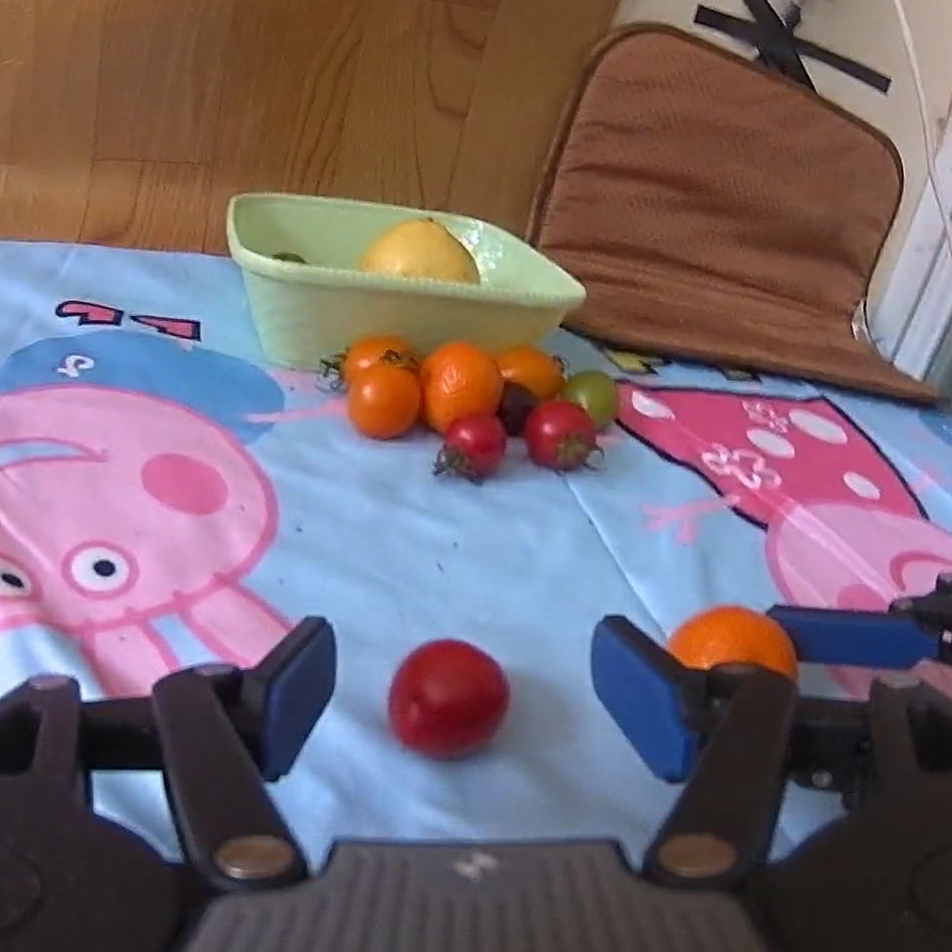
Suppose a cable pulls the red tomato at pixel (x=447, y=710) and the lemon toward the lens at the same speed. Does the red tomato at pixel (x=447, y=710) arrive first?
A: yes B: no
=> A
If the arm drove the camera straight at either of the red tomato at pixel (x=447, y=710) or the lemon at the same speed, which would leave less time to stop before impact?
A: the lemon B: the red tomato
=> B
